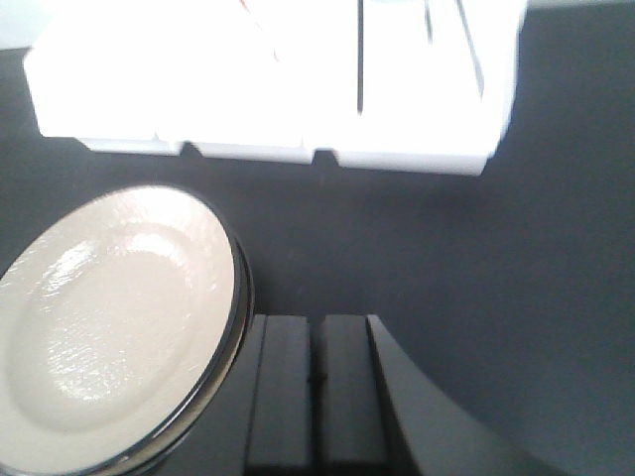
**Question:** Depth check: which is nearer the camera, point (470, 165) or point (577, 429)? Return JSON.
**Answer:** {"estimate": "point (577, 429)"}

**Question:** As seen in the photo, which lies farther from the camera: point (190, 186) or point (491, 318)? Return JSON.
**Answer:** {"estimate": "point (190, 186)"}

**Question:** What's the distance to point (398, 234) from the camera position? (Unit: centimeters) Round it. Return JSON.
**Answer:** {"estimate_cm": 40}

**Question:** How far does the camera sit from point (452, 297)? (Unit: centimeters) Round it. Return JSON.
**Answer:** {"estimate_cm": 36}

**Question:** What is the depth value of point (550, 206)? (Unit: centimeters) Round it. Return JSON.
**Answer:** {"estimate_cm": 38}

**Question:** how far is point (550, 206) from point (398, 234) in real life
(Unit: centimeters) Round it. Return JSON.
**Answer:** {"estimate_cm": 12}

